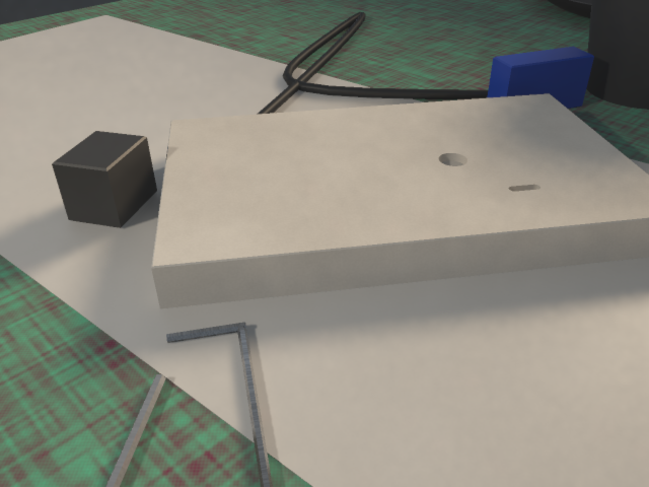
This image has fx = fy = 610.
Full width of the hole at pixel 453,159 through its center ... 13 millimeters
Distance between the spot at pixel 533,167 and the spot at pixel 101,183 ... 179 millimeters
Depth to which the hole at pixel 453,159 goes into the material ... 4 millimeters
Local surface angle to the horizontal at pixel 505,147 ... 0°
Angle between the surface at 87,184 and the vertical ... 0°
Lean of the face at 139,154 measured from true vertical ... 0°
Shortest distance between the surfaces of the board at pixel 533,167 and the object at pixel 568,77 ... 11 millimeters
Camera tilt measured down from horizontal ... 35°
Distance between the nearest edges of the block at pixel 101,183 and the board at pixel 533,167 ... 7 millimeters
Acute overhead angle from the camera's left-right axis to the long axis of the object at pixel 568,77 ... 19°
